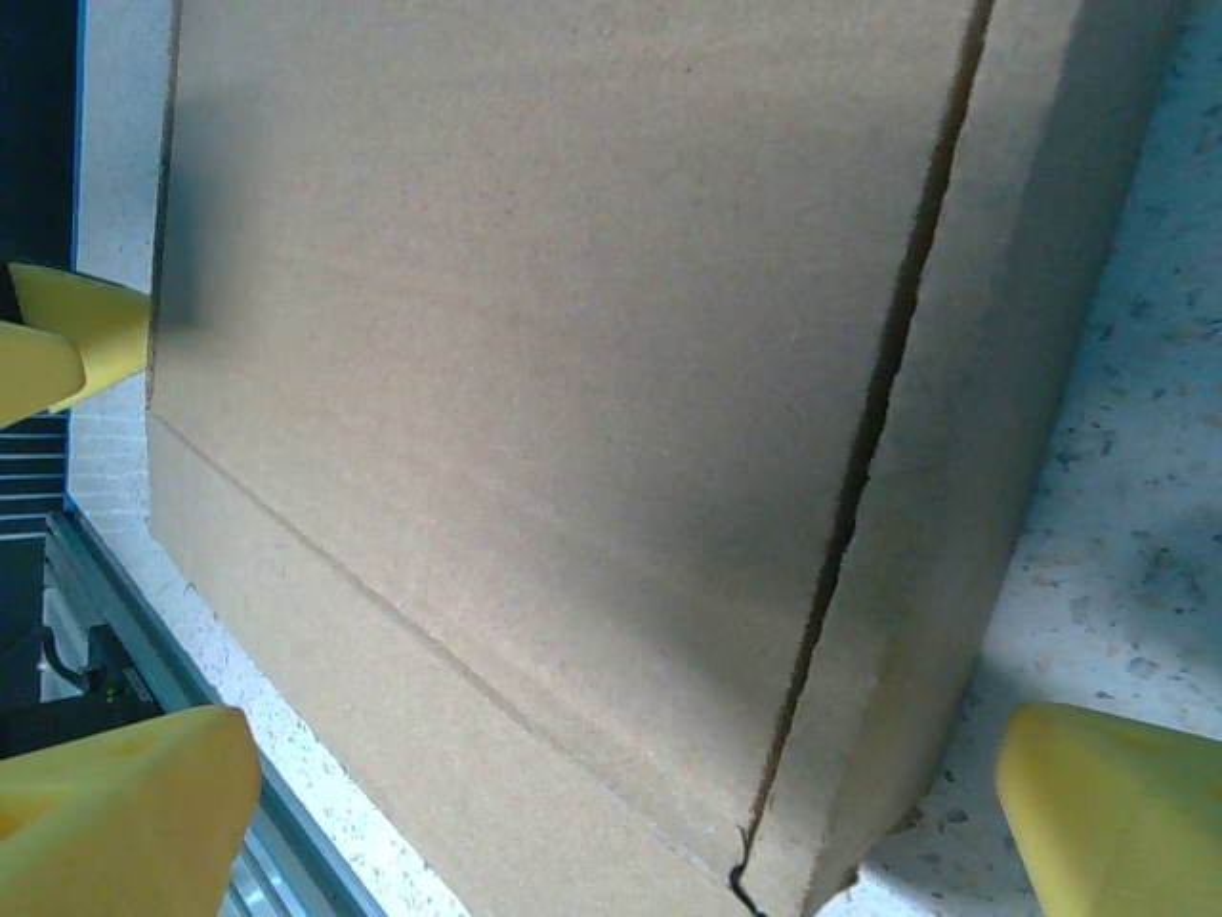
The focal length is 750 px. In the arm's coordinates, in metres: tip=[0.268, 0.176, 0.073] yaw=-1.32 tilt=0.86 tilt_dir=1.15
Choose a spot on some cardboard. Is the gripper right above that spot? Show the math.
Cardboard: at (562, 306)
Going straight down, the gripper lands at: (698, 716)
Offset right in the picture ≈ -0.024 m
Offset up in the picture ≈ 0.062 m
Picture right, in the arm's axes = (cos(yaw), sin(yaw)) = (cos(-1.32), sin(-1.32)) = (0.248, -0.969)
Picture up, in the arm's axes = (-sin(yaw), cos(yaw)) = (0.969, 0.248)
Move = offset right * picture right + offset up * picture up = -0.024 * (0.248, -0.969) + 0.062 * (0.969, 0.248) = (0.054, 0.039) m
Goal = tip + move = (0.268, 0.176) + (0.054, 0.039) = (0.322, 0.215) m
Length of the move = sqrt(0.054^2 + 0.039^2) = 0.067 m
Lined up (within 0.02 m)? 0.067 >= 0.02, so no
